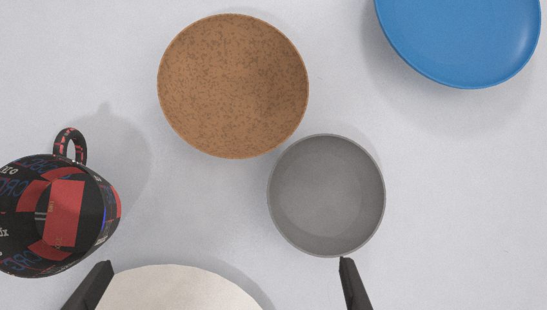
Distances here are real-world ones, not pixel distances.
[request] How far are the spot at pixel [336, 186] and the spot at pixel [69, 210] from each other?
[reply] 26.9 centimeters
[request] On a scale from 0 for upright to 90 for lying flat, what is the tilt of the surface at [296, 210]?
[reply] 90°
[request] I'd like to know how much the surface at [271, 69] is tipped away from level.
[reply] 41°
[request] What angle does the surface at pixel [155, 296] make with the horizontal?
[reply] 13°
